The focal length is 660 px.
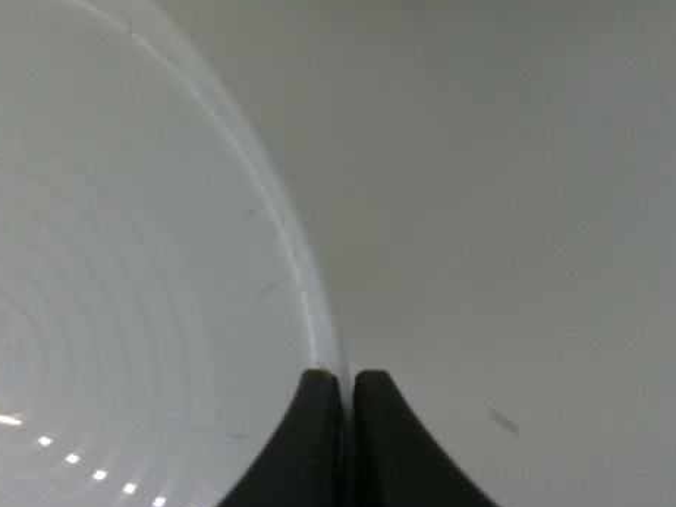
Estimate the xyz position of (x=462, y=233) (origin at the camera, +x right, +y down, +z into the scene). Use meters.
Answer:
(0.036, -0.006, 0.194)

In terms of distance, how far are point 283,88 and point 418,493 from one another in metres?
0.148

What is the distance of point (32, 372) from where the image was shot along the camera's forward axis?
0.401 ft

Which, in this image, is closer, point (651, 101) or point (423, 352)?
point (651, 101)

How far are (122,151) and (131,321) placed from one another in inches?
1.19

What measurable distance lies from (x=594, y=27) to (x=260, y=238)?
0.387 feet

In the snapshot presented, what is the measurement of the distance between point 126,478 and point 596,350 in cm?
12.9

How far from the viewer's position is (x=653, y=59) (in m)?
0.175

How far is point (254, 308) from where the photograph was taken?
114 millimetres

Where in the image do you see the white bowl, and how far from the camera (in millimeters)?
(59, 280), 118 millimeters

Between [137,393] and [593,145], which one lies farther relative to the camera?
[593,145]

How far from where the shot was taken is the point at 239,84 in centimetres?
20.5

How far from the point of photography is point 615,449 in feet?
0.625

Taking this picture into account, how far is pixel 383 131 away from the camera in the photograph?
0.196 m

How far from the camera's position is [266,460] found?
8.5 centimetres

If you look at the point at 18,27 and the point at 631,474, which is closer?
the point at 18,27

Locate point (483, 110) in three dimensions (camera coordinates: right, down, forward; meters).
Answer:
(0.040, -0.040, 0.188)

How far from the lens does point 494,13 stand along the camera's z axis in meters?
0.184
